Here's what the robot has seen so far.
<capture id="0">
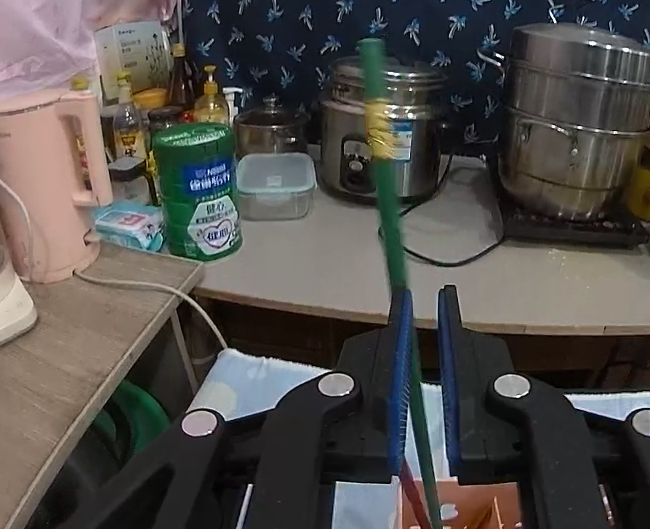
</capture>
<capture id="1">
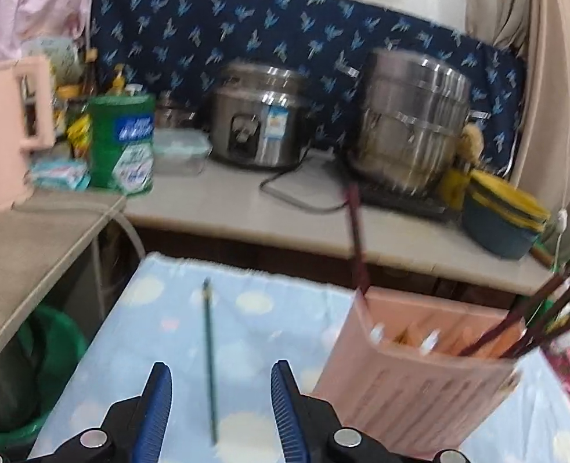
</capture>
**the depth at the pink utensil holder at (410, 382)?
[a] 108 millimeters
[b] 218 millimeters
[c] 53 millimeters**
[b]

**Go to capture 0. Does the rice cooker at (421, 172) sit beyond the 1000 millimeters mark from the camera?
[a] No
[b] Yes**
[a]

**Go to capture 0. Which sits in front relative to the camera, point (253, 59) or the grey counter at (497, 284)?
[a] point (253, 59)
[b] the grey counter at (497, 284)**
[b]

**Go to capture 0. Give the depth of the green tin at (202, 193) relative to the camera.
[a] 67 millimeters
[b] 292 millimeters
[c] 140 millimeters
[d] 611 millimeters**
[d]

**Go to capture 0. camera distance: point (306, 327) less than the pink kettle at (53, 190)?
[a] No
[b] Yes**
[a]

